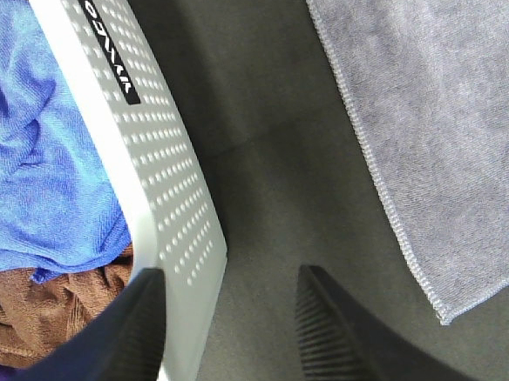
> To get the tool pointing straight at the towel at pixel (17, 317), which way do I go and by how much, in centimeters?
Left: 13.1 centimetres, down: 10.2 centimetres.
> From the tips of the fingers, how far forward along the approach axis is the bright blue cloth at pixel (35, 204), in centimeters?
15.0 centimetres.
> Find the left/right offset of the grey perforated basket at pixel (99, 45) relative to the tips of the gripper. [centimeters]
Left: 5.4 centimetres.
> How far forward, along the gripper's axis, is the towel at pixel (17, 317) from the tips of the jaws, in centimeters?
12.7 centimetres.
> In the wrist-mounted camera's frame, is an up or a down shift needed to point at the grey perforated basket at pixel (99, 45)?
Up.
